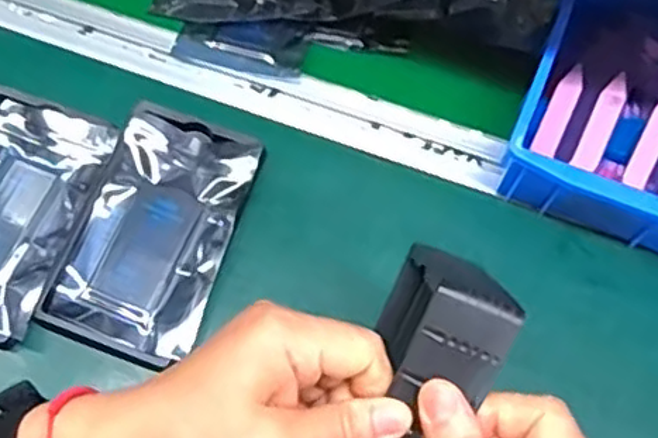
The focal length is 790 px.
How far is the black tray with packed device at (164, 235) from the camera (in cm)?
49.6
